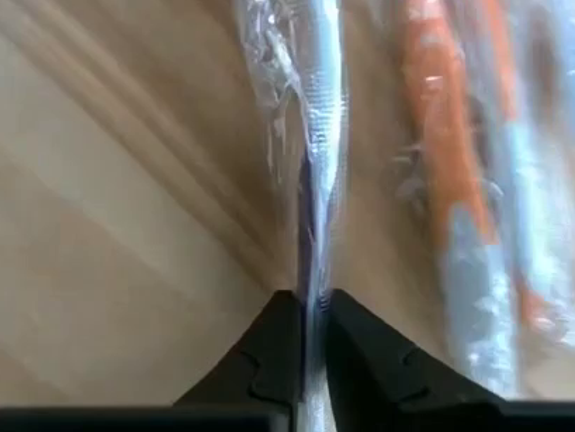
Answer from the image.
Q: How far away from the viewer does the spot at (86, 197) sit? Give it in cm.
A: 9.8 centimeters
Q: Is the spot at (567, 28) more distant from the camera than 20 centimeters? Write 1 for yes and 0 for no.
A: 0
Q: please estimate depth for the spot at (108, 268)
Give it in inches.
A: 4.0 inches
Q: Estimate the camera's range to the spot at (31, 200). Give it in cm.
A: 9.5 centimeters
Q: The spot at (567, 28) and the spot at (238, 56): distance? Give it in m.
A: 0.083 meters
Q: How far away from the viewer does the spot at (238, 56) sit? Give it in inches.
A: 4.0 inches
